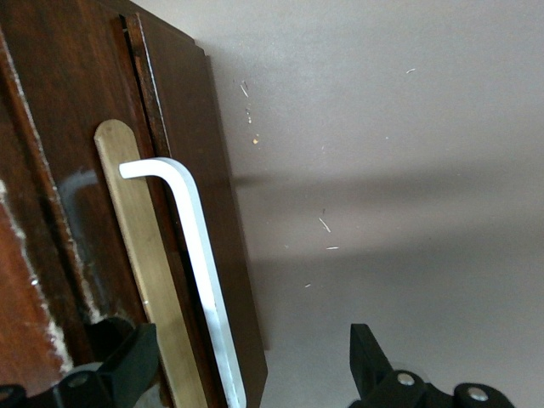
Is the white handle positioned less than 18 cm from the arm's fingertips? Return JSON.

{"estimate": true}

